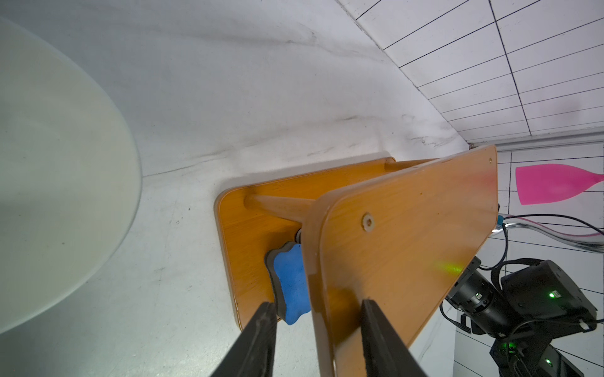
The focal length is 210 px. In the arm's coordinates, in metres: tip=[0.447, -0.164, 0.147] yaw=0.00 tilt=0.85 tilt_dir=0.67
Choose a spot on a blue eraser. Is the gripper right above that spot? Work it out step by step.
Blue eraser: pixel (290, 284)
Going straight down, the gripper lands at: (312, 309)
Offset right in the image: about 0.056 m (measured in the arm's xy plane; from this camera angle, the point appears left of the landing spot)
Offset up in the image: about -0.034 m (measured in the arm's xy plane; from this camera angle, the point appears above the landing spot)
Image right, in the arm's axes = (cos(yaw), sin(yaw)) = (cos(0.00), sin(0.00)) = (1.000, 0.000)
Image up, in the arm's axes = (-sin(yaw), cos(yaw)) = (0.000, 1.000)
Move = offset right * image right + offset up * image up = 0.056 * (1.000, 0.000) + (-0.034) * (0.000, 1.000) = (0.056, -0.034) m
Target = tip + move = (0.447, -0.164) + (0.056, -0.034) = (0.503, -0.198) m
Length of the move = sqrt(0.056^2 + (-0.034)^2) = 0.066 m
Lined up (within 0.02 m)? 0.066 >= 0.02, so no
